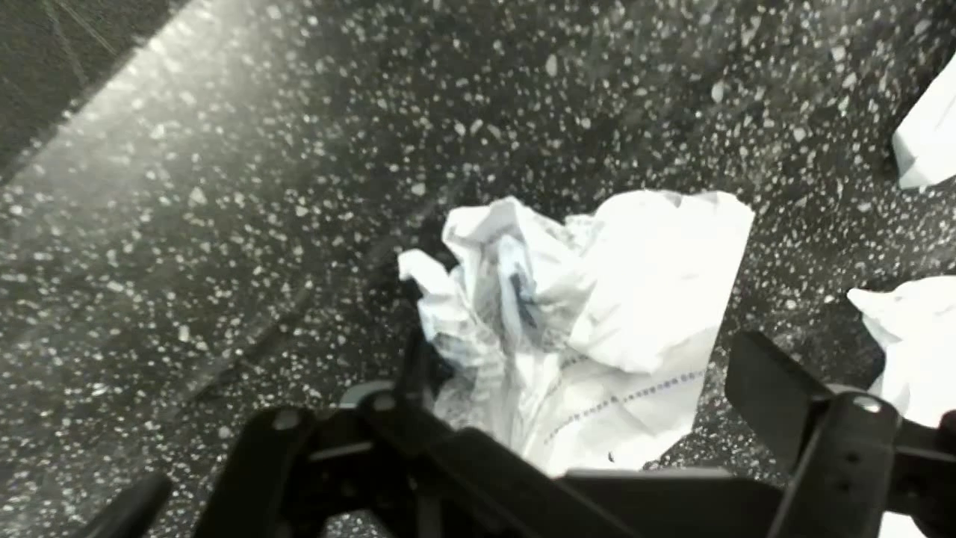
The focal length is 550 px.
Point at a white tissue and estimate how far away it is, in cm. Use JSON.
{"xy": [572, 279], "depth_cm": 14.9}
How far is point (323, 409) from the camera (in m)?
0.18
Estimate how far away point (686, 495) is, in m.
0.09
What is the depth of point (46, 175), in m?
0.14
